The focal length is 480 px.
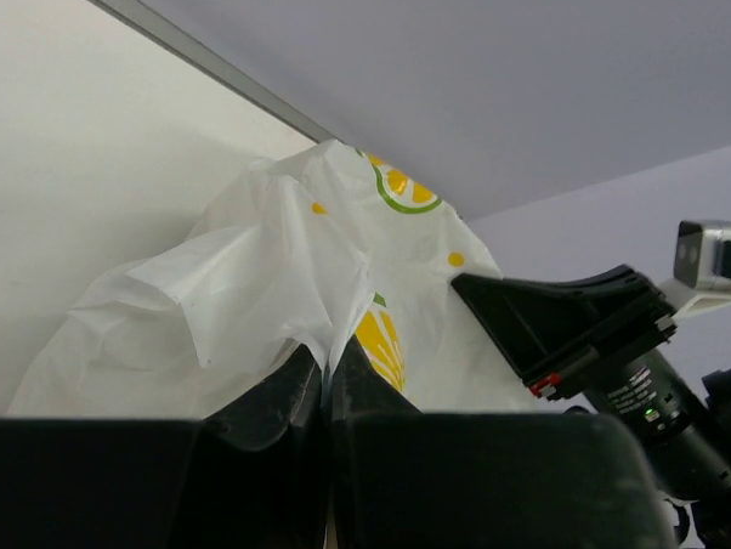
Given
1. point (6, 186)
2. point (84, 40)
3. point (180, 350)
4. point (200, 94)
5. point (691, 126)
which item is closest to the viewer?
point (180, 350)

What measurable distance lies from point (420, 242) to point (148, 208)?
0.601 ft

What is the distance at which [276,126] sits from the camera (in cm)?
46.0

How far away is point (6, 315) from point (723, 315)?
84.0 centimetres

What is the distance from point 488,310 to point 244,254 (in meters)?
0.193

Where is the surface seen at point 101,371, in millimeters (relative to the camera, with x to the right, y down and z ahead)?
(-108, 39, 189)

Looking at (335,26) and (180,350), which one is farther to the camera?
(335,26)

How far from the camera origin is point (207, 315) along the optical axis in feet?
0.571

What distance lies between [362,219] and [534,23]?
288mm

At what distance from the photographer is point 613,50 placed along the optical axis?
478 millimetres

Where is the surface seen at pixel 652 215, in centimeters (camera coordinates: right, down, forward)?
(45.1, -9.2, 75.5)

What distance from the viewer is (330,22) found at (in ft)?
1.314

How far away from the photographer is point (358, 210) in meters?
0.277

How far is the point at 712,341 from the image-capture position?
0.697 metres

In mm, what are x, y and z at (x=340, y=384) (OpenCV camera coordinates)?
(-5, 23, 97)

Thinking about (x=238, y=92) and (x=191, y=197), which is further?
(x=238, y=92)

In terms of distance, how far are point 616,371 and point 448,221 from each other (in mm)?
137

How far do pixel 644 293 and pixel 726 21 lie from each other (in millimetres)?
345

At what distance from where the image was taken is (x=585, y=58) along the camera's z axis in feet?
1.601

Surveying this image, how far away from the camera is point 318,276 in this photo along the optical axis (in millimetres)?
161

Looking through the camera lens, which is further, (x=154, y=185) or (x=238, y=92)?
(x=238, y=92)

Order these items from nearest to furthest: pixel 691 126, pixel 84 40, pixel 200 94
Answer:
pixel 84 40, pixel 200 94, pixel 691 126

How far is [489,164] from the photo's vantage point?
0.701 m
